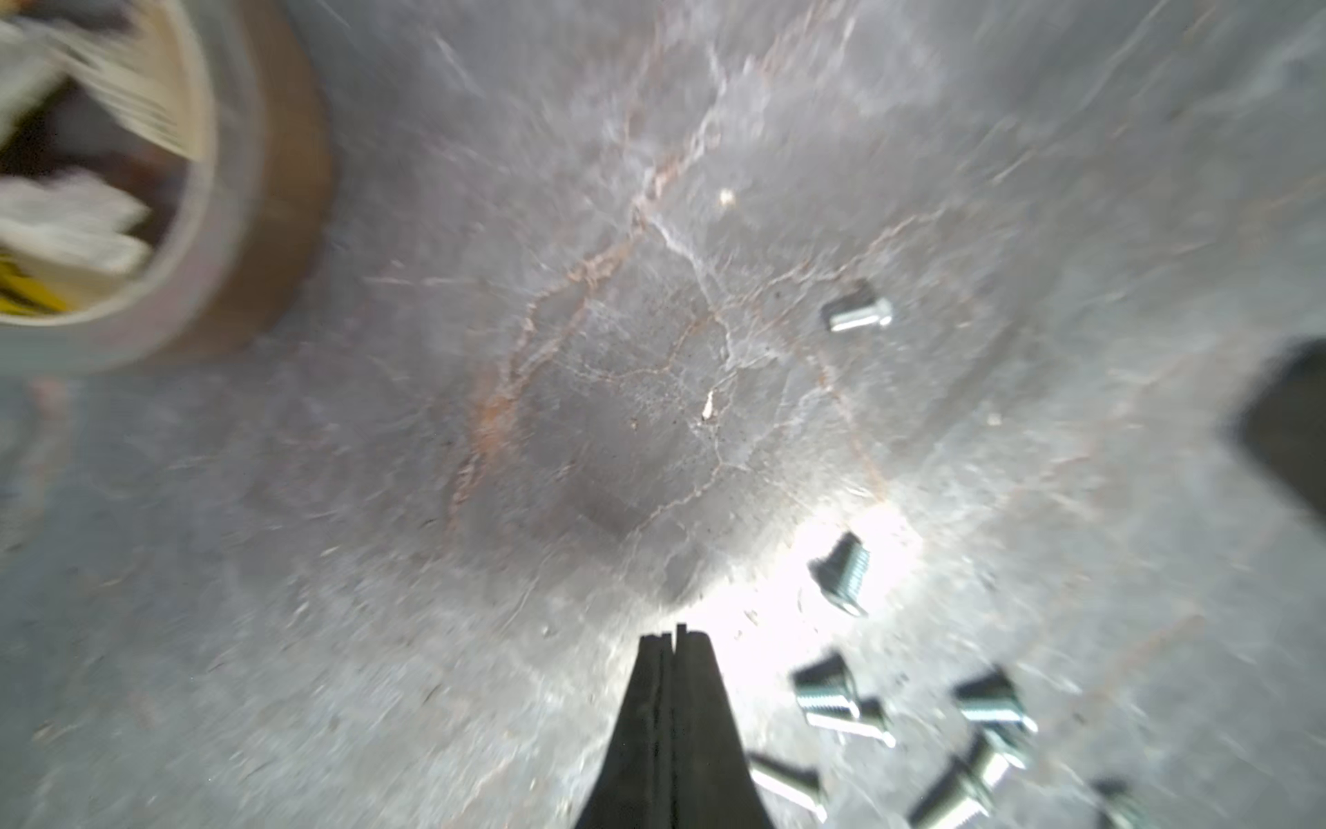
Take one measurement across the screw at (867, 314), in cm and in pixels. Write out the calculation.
Real span ≈ 1.5 cm
Endpoints: (828, 319), (892, 311)
Span in the image = sqrt((892 - 828)^2 + (319 - 311)^2) = 64 px
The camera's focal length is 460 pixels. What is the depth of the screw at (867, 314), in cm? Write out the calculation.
Depth = focal length * real span / span in the image = 460 * 1.5 / 64 = 10.8 cm
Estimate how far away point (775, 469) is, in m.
0.118
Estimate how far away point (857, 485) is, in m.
0.119
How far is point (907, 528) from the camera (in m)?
0.120
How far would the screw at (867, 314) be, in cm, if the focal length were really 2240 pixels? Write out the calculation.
Depth = focal length * real span / span in the image = 2240 * 1.5 / 64 = 52.5 cm
